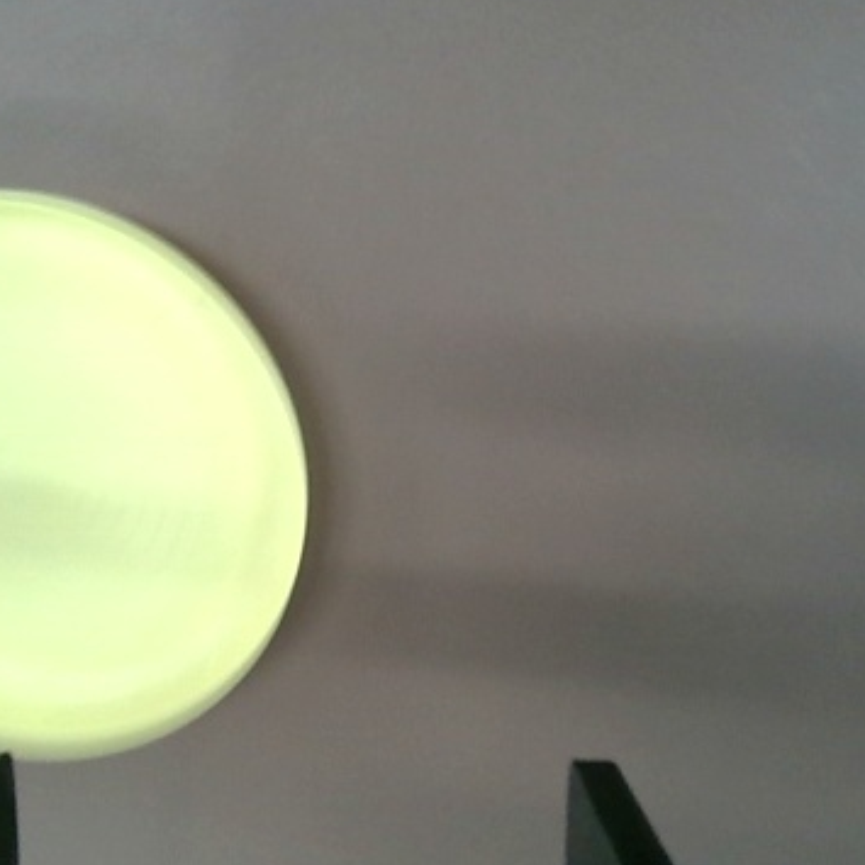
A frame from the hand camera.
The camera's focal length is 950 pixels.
Sideways move to line up with the yellow plate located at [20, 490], please. In m, please. A rough figure will do. Answer in JSON. Positive means left. -> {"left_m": 0.10}
Robot self-check: advance 0.3 meters in gripper direction; still short of the yellow plate? Answer in JSON. -> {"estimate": false}
